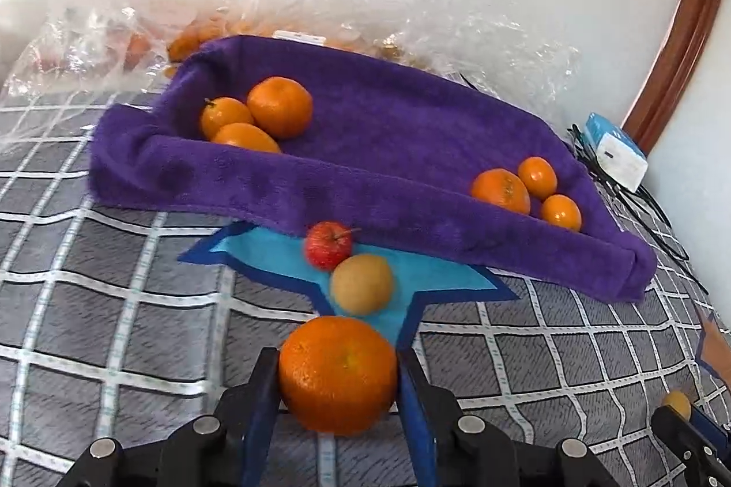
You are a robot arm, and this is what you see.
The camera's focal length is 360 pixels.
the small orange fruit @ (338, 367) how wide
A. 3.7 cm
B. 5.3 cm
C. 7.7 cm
A
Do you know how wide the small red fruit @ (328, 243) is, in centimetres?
2.2 cm.
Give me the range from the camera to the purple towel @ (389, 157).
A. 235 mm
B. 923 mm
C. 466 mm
A
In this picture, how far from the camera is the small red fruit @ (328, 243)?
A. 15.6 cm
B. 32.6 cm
A
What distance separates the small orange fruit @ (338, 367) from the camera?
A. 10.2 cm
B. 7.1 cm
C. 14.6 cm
A
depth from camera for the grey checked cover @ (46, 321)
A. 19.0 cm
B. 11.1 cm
B
